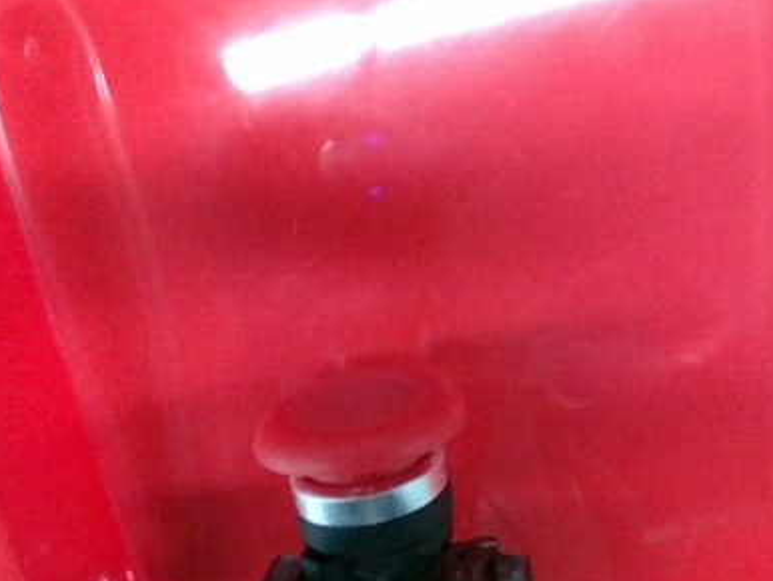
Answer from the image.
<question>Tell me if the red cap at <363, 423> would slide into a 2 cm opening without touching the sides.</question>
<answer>No</answer>
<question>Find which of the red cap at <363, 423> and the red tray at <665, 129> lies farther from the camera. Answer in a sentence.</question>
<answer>Ranking the red cap at <363, 423> and the red tray at <665, 129> by depth, the farther comes out as the red tray.</answer>
